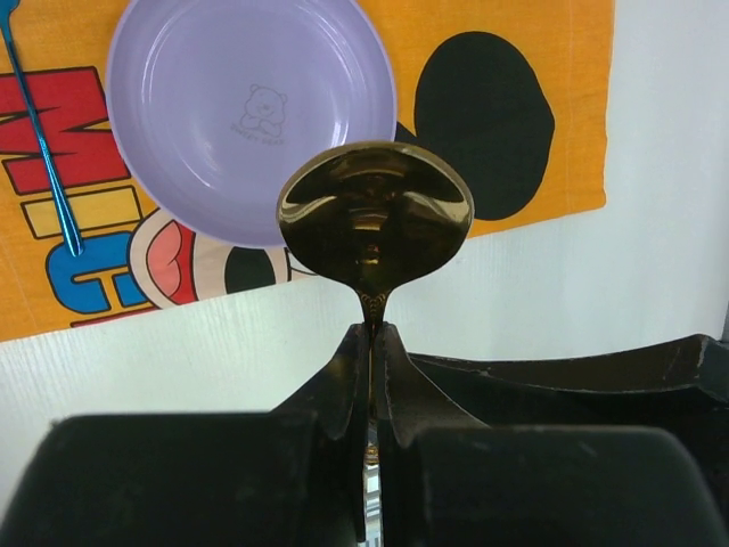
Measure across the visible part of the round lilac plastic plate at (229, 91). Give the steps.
True size ≈ 19.8 cm
Edges: (111, 123), (394, 123)
Apparent size = 394 − 111 = 283 px
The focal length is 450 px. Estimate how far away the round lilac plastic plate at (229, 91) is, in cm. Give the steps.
Depth = focal length × true size / apparent size = 450 × 19.8 / 283 = 31.5 cm
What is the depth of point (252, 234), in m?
0.344
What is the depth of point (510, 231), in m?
0.436
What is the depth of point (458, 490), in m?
0.031
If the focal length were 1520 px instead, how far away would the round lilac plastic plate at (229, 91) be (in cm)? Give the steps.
Depth = focal length × true size / apparent size = 1520 × 19.8 / 283 = 106.3 cm
